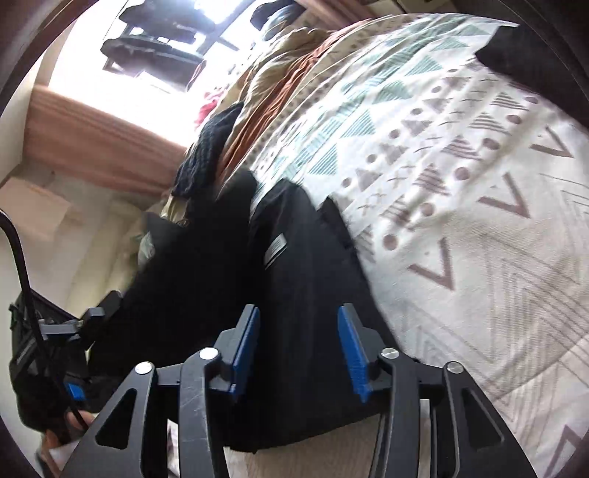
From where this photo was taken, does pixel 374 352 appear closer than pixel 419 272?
Yes

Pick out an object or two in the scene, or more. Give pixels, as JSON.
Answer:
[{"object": "white label", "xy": [276, 250]}]

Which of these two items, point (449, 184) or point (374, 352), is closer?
point (374, 352)

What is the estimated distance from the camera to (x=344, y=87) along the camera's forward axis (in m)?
0.36

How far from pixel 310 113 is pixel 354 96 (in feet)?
0.47

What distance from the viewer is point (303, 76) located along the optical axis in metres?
0.55

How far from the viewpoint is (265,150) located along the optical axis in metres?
0.57

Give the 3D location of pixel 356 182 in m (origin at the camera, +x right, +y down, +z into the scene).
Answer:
(0.071, -0.084, 0.255)

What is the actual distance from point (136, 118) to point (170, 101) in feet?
2.87

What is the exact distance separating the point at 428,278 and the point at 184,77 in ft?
6.46

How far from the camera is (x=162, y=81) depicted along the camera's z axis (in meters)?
1.16

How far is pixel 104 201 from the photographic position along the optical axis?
4.534ft

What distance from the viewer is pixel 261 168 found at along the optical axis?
1.816 feet

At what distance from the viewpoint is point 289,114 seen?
53.7 centimetres

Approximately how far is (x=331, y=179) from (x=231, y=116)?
804mm

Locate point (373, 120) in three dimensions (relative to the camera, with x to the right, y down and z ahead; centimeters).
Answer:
(10.8, -18.9, 26.8)

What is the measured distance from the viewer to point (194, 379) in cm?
6.1
